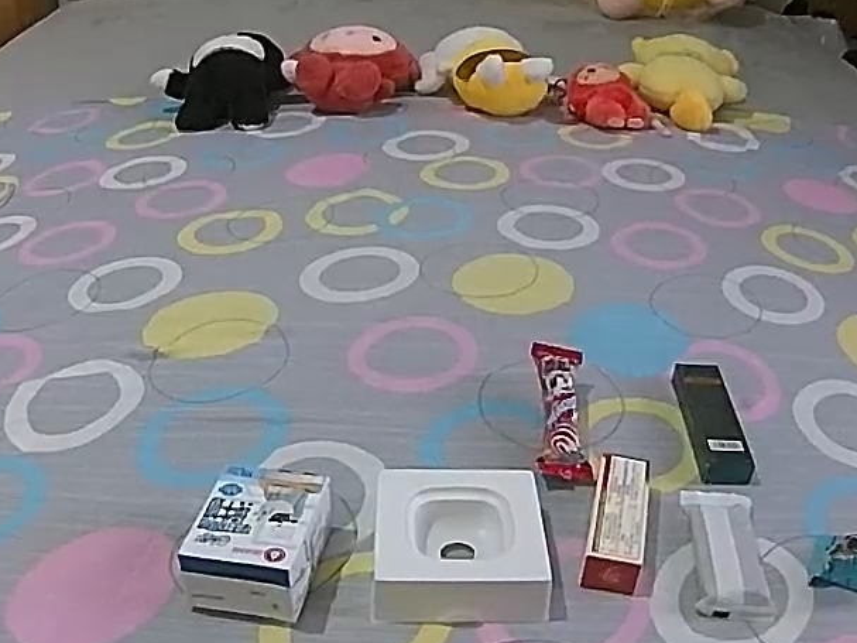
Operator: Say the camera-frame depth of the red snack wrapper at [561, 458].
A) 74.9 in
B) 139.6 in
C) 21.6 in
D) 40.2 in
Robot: C) 21.6 in
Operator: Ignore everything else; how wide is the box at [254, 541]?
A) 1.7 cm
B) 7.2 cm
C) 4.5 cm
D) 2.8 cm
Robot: B) 7.2 cm
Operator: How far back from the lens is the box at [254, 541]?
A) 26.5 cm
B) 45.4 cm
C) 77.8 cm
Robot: B) 45.4 cm
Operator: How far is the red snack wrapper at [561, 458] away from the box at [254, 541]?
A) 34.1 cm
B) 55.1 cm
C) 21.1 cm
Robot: C) 21.1 cm
